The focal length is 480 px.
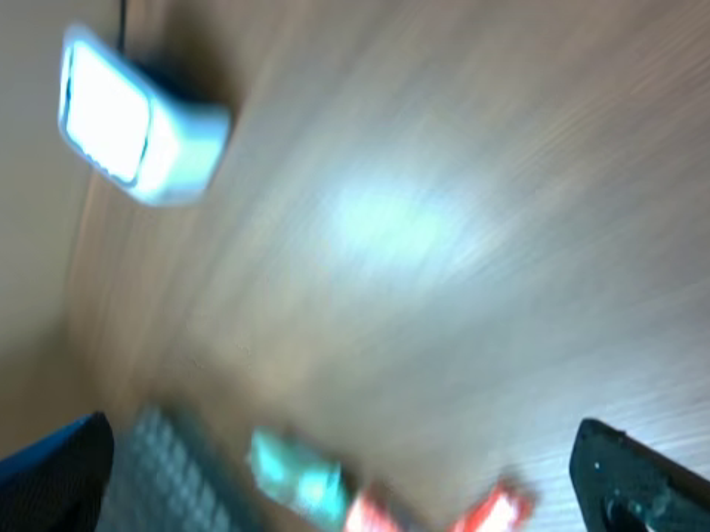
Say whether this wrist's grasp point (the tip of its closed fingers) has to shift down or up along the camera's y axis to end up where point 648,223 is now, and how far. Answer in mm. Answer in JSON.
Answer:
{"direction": "up", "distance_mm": 56}

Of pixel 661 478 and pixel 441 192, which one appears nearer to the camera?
pixel 661 478

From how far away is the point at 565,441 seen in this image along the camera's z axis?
1.060ft

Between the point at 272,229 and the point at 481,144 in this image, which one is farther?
the point at 272,229

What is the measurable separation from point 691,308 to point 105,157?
1.493 feet

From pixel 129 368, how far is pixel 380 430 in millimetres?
551

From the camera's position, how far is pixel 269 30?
14.01 inches

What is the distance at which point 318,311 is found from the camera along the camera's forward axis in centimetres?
43.7

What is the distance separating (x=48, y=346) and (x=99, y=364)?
0.552 ft

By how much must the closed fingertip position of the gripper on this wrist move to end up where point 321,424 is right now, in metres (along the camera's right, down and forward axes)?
(-0.032, 0.131, 0.403)

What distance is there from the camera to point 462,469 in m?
0.394

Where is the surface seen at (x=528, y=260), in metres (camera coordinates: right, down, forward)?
(0.106, -0.003, 0.295)

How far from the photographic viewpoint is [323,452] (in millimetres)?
516

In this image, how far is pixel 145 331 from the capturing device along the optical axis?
705 mm

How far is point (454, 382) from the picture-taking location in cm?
36.6

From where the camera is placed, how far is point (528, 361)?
0.319m

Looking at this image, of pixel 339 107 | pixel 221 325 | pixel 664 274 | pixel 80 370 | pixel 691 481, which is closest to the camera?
pixel 691 481

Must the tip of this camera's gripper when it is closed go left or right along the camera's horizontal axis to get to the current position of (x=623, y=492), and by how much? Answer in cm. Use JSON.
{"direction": "right", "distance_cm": 4.7}

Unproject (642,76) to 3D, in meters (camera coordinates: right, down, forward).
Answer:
(0.136, -0.090, 0.227)

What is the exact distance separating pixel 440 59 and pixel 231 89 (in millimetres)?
198

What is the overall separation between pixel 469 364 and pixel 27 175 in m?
0.558

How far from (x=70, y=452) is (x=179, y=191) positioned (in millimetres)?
407

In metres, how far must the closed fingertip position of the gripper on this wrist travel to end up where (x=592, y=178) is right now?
0.222

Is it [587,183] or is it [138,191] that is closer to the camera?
[587,183]

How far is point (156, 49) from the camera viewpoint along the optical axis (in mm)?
448

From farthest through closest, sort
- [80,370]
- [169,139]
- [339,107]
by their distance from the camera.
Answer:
[80,370]
[169,139]
[339,107]

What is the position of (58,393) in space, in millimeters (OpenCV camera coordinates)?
(-601, 259, 951)
